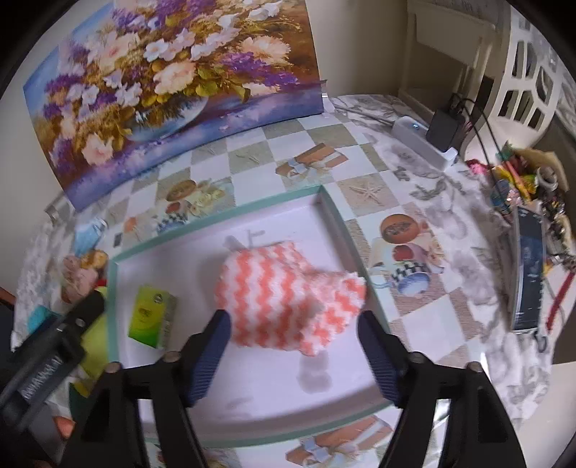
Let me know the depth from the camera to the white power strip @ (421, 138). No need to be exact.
0.27 meters
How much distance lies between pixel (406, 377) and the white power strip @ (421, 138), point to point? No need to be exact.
0.35 meters
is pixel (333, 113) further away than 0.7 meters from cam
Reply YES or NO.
NO
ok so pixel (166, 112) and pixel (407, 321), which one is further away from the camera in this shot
Pixel (166, 112)
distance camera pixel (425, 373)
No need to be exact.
0.06 meters
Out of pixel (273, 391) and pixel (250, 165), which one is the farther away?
Pixel (250, 165)
